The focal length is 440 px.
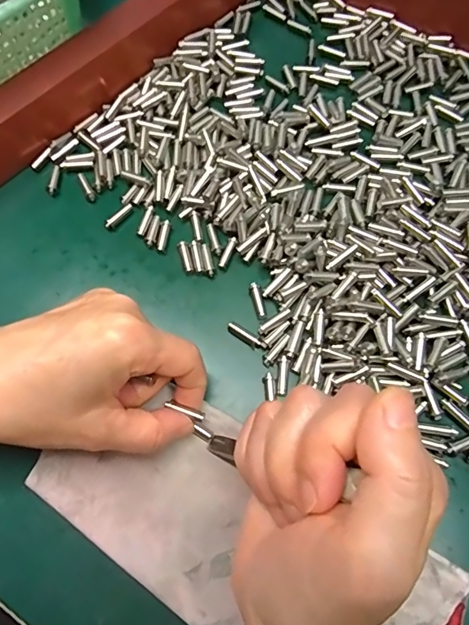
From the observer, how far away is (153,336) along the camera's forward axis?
7.23 inches

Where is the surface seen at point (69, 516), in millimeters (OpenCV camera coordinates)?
(-80, 99, 212)

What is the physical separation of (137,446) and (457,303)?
0.187 metres

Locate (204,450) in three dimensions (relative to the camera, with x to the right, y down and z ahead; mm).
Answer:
(-16, 71, 224)

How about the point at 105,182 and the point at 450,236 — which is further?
the point at 105,182

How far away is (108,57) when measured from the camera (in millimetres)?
290

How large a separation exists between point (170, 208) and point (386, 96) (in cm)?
17.1

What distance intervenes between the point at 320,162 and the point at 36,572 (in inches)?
10.96

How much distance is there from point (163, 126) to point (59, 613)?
287 mm

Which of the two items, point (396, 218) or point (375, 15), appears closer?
point (396, 218)

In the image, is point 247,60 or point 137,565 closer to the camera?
point 137,565

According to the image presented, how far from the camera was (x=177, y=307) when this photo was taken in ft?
0.845

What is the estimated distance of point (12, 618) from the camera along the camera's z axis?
33.2cm

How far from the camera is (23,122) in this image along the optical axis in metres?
0.273

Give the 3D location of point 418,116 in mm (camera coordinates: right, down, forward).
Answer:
(124, -132, 295)

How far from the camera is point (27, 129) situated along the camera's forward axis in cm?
28.0

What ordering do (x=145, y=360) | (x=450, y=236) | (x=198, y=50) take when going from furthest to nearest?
(x=198, y=50), (x=450, y=236), (x=145, y=360)

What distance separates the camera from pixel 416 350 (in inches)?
9.22

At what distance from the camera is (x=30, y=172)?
291 mm

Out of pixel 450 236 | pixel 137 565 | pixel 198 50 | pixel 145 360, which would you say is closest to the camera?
pixel 145 360

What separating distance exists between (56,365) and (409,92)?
0.956ft

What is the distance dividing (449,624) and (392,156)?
0.839 ft

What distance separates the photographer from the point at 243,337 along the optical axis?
0.802ft
